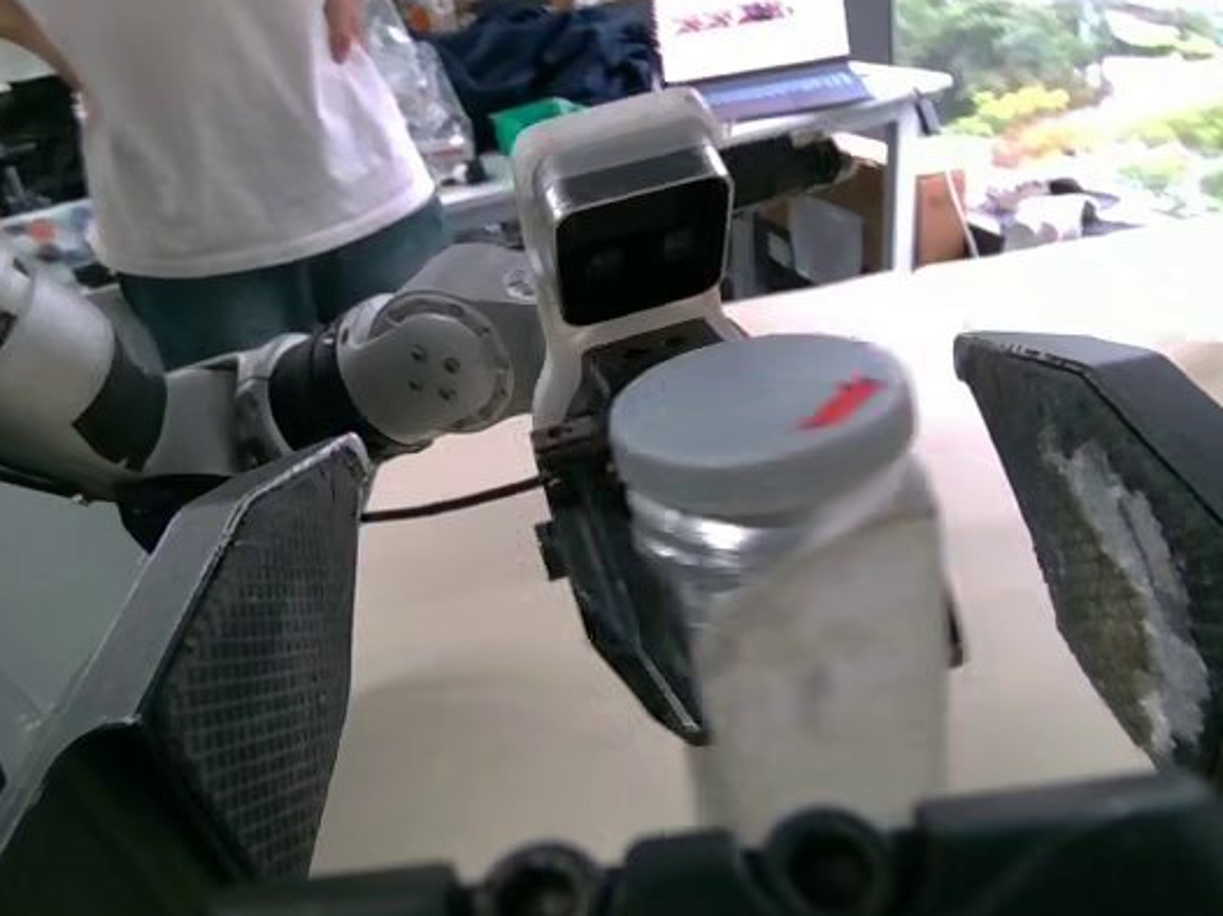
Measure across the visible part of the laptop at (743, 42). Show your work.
True size ≈ 29.7 cm
Edge pixels: (658, 58), (844, 25)
Size in the image = sqrt((844 - 658)^2 + (58 - 25)^2) = 189 px
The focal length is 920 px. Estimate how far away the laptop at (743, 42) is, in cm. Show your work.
Depth = focal length * true size / size in the image = 920 * 29.7 / 189 = 144.6 cm
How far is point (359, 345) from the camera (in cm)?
34.8
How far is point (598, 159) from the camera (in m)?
0.220
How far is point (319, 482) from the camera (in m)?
0.094
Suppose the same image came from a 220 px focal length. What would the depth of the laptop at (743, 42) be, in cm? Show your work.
Depth = focal length * true size / size in the image = 220 * 29.7 / 189 = 34.6 cm
